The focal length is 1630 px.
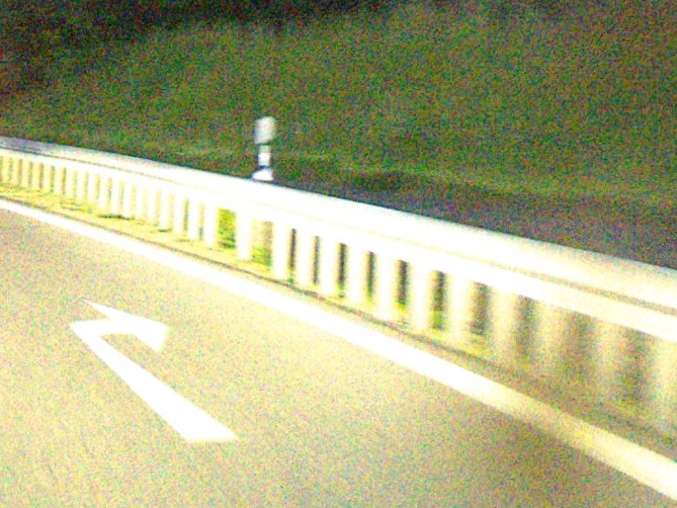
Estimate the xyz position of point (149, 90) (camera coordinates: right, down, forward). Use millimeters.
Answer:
(-3275, -2698, 28329)

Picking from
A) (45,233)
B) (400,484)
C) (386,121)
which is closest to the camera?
(400,484)

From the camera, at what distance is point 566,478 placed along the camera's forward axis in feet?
22.8

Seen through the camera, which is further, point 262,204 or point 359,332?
point 262,204

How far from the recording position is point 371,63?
2121 centimetres

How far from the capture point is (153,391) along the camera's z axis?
342 inches

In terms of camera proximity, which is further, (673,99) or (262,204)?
(262,204)

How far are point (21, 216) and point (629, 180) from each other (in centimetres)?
1039

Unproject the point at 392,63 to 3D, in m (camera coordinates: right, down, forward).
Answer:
(0.67, -2.28, 20.65)

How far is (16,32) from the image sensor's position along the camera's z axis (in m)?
35.1

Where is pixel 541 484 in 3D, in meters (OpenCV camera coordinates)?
(0.80, 0.87, 6.83)

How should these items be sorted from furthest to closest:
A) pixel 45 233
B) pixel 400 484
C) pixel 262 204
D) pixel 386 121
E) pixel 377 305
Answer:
pixel 45 233
pixel 386 121
pixel 262 204
pixel 377 305
pixel 400 484

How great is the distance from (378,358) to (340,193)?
5.05 m

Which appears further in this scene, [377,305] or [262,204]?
[262,204]

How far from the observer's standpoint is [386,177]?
1570 cm

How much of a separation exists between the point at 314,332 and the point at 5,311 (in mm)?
2435

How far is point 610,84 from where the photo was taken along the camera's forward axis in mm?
15425

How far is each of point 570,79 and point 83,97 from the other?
16929 millimetres

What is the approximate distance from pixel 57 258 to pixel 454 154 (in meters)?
3.88

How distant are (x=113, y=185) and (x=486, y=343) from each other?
45.9 ft

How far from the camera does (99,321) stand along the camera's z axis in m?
11.3

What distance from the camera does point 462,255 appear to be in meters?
10.2

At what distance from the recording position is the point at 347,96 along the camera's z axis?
2046 cm
